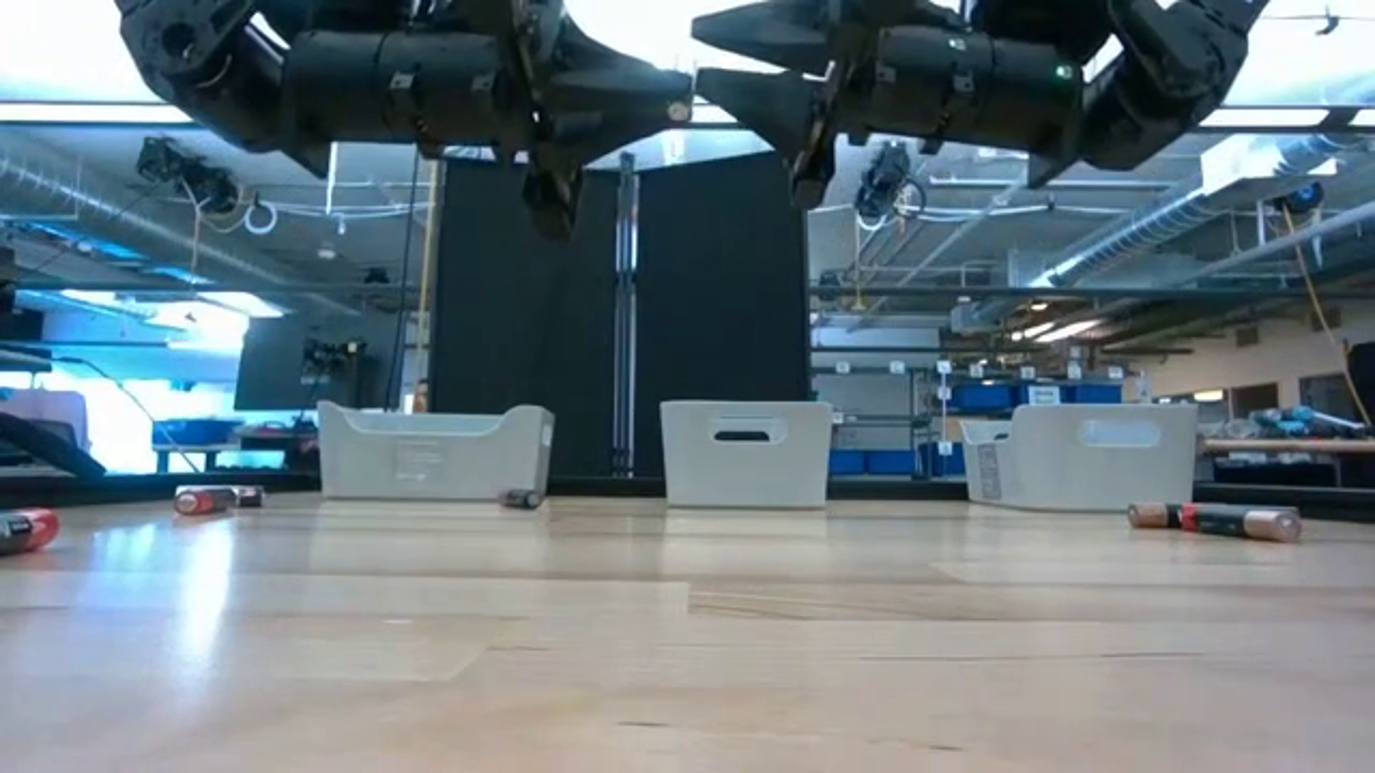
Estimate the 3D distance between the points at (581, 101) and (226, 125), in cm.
19.6
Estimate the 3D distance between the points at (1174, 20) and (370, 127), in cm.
41.3
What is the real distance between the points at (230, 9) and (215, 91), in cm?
4.0
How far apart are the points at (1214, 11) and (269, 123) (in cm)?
50.3
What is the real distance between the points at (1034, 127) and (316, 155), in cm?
39.0
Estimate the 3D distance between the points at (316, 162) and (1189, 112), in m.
0.46
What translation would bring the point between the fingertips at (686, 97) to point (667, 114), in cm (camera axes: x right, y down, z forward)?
-1.0, 0.9, 0.1
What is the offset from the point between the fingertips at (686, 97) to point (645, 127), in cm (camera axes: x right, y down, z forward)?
-2.2, 1.5, 0.2
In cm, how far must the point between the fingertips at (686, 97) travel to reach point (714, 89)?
2.8
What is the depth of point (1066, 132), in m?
0.37
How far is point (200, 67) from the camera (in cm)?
34.7
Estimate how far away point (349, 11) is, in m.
0.38
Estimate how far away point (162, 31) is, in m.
0.35
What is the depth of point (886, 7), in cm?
31.2
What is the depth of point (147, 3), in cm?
36.7
